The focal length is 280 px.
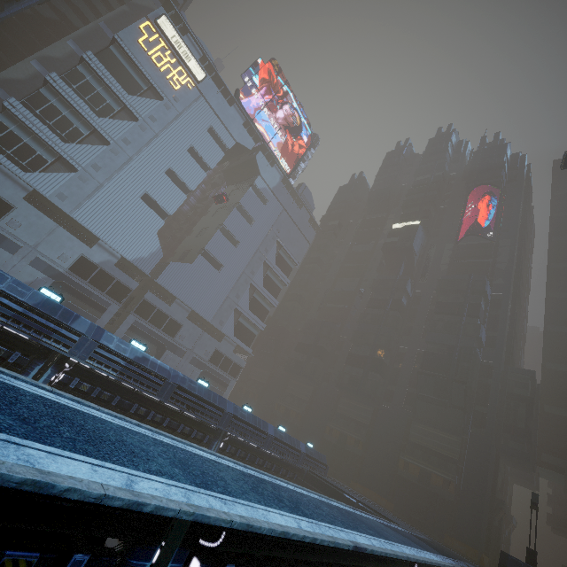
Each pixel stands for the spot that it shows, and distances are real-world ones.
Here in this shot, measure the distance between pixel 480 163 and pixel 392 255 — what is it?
2827 cm

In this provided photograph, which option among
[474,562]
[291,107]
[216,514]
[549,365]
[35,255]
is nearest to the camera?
[216,514]

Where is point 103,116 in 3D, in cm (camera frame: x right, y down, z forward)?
(-2492, -2308, 3919)

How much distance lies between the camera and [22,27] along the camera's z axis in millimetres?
43312

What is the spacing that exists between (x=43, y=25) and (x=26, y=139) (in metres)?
29.1

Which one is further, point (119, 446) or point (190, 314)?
point (190, 314)

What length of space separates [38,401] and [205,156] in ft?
168

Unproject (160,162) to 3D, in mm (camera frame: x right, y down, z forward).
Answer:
(-19165, -18889, 44281)

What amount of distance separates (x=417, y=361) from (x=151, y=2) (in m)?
72.4

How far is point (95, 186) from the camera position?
38.1 metres

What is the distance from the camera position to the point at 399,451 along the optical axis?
1561 inches

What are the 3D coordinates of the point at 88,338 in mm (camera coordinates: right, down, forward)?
(-11133, 3156, 16156)

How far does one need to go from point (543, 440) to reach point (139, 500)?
159ft

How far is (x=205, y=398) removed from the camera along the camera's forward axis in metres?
21.7

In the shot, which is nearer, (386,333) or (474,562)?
(474,562)

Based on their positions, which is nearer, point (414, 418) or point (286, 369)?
point (414, 418)

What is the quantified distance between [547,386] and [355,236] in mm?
47782

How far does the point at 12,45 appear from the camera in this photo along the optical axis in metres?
42.6

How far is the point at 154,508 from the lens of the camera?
4.05 metres

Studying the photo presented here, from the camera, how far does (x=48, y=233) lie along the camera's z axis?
34.6 m

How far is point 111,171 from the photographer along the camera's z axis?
39.5m

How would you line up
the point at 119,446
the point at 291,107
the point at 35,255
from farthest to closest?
the point at 291,107
the point at 35,255
the point at 119,446

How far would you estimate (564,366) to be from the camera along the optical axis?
37906mm
